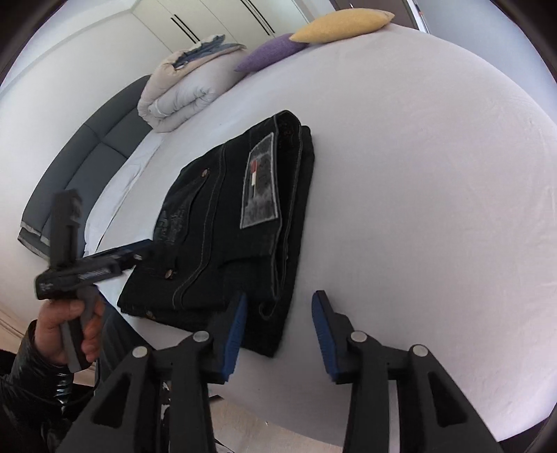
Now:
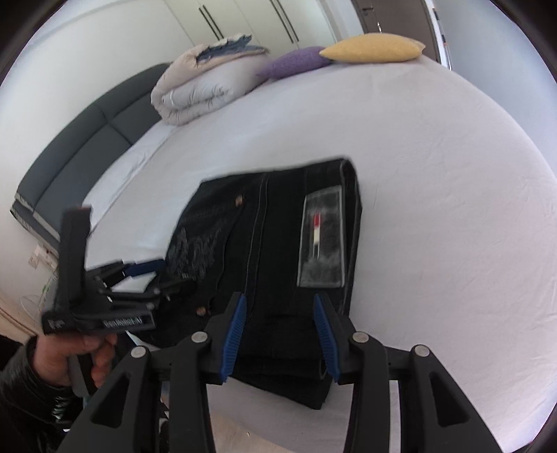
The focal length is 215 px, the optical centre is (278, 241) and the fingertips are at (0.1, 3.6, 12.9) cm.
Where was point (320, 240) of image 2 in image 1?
[256, 182]
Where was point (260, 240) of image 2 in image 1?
[217, 200]
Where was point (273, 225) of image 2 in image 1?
[227, 184]
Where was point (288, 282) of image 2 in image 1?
[235, 229]
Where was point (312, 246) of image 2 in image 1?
[250, 189]
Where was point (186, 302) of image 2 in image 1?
[158, 269]
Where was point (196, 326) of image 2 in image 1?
[165, 289]
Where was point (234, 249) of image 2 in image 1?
[196, 212]
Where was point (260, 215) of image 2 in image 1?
[219, 180]
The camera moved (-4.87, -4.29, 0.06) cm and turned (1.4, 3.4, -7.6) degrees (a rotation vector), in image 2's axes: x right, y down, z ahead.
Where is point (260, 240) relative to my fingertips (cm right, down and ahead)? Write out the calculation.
Match in image 1: (217, 200)
Lens distortion: small
Corrected for the turn = (217, 200) rotated by (-1.4, -3.4, 7.6) degrees = (209, 196)
Disparity in x = 209 − 260 = -51 px
Pixels from centre = 209 − 278 = -69 px
Depth = (focal length × move right − pixels from centre × move ahead) / disparity = (215 × (-4.87) − (-69) × 0.06) / (-51) = (-1047.05 − (-4.14)) / (-51) = -1042.91 / (-51) = 20.4 cm
Right of the camera = (x − centre x) × depth / focal length = (260 − 278) × 20.4 / 215 = -1.7 cm
Down from the camera = (y − centre y) × depth / focal length = (240 − 241) × 20.4 / 215 = -0.1 cm
From the fingertips = (right, down, depth) − fingertips = (-1.7, -0.1, 20.4) − (0.1, 3.6, 12.9) = (-1.8, -3.7, 7.5) cm
Would the fingertips close on that exact spot? no
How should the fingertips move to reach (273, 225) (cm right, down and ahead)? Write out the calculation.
Match in image 1: (227, 184)
Lens distortion: small
Corrected for the turn = (227, 184) rotated by (-1.4, -3.4, 7.6) degrees = (222, 182)
Disparity in x = 222 − 273 = -51 px
Pixels from centre = 222 − 278 = -56 px
Depth = (focal length × move right − pixels from centre × move ahead) / disparity = (215 × (-4.87) − (-56) × 0.06) / (-51) = (-1047.05 − (-3.36)) / (-51) = -1043.69 / (-51) = 20.5 cm
Right of the camera = (x − centre x) × depth / focal length = (273 − 278) × 20.5 / 215 = -0.5 cm
Down from the camera = (y − centre y) × depth / focal length = (225 − 241) × 20.5 / 215 = -1.5 cm
From the fingertips = (right, down, depth) − fingertips = (-0.5, -1.5, 20.5) − (0.1, 3.6, 12.9) = (-0.6, -5.1, 7.6) cm
Would the fingertips close on that exact spot? no
